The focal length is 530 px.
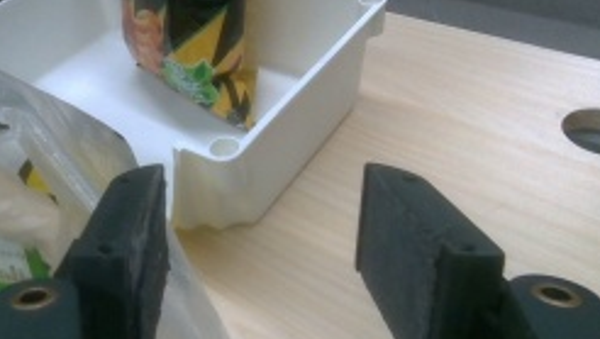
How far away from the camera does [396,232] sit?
0.088 m

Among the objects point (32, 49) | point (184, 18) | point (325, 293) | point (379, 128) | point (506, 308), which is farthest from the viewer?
point (32, 49)

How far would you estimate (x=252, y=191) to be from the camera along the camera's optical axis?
12.11 inches

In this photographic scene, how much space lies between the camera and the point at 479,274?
0.074 meters

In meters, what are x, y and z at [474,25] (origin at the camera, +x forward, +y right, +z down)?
(1.701, 0.516, -0.435)

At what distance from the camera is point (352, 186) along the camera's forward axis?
0.358 metres

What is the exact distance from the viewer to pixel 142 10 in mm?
374

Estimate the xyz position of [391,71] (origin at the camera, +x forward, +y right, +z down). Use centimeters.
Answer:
(44.8, 7.2, -7.9)

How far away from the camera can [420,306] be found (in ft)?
0.262

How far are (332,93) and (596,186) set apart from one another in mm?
169

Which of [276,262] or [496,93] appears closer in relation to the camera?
[276,262]

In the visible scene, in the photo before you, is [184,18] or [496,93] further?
[496,93]

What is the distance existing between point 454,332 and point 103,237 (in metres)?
0.051

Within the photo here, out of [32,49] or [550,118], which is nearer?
[550,118]

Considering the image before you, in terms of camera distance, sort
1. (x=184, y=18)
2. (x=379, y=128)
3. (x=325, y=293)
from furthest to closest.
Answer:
(x=379, y=128)
(x=184, y=18)
(x=325, y=293)

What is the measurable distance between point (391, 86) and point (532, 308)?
14.84 inches

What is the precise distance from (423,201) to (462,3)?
1.856 m

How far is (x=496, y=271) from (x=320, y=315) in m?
0.227

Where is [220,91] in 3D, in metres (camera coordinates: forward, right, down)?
(0.381, -0.058, -0.057)

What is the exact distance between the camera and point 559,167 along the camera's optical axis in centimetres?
36.7

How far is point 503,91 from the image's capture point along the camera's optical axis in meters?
0.424

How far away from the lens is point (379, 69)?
451mm

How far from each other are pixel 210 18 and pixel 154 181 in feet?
0.900
